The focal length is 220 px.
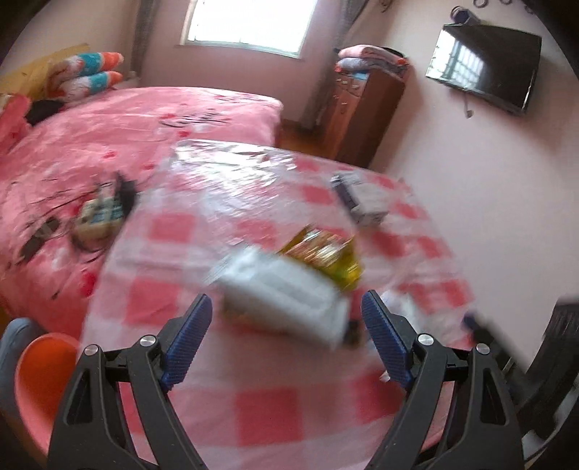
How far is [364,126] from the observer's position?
4.798 feet

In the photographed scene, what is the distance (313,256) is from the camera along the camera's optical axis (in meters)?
0.264

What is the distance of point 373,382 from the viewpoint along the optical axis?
18.6 centimetres

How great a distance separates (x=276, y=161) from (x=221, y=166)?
0.123m

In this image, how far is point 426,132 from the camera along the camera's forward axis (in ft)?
3.340

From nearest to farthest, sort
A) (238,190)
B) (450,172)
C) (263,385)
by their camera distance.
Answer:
(263,385) → (238,190) → (450,172)

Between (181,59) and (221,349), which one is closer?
(221,349)

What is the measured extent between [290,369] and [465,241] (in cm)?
94.7

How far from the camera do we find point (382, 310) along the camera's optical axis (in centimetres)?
9.0

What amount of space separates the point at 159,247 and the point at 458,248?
1.054m

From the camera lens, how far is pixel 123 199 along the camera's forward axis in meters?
0.302

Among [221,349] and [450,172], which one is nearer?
[221,349]

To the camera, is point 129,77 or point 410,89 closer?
point 410,89

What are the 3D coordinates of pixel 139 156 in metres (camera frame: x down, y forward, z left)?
(-0.244, 0.534, 0.446)

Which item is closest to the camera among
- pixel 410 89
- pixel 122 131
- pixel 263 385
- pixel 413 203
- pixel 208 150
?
pixel 263 385

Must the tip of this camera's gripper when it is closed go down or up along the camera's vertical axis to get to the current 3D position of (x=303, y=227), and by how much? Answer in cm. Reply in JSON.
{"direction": "up", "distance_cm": 4.8}

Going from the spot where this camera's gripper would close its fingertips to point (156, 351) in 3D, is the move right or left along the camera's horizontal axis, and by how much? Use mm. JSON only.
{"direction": "left", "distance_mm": 47}

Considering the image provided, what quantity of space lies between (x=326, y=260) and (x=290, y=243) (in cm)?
5.2

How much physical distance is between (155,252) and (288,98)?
2.620 meters

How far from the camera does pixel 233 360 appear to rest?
177 mm

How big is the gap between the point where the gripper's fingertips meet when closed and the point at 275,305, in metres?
0.061

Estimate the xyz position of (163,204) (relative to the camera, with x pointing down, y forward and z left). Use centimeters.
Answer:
(-4.7, 29.2, 18.1)

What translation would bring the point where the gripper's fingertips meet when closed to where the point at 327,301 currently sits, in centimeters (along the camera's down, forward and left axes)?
(3.1, 8.3, -4.2)

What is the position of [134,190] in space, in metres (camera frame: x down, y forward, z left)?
(-0.078, 0.308, 0.257)

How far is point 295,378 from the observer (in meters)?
0.178

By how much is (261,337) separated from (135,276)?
154 millimetres

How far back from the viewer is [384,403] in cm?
16.8
